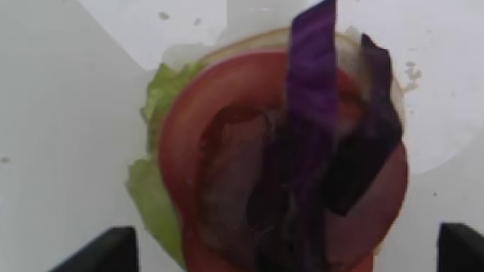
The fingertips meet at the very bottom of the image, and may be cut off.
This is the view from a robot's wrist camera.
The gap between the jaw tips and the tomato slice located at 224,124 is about 4cm.
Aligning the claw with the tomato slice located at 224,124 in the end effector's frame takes 2cm to the left and 2cm up.
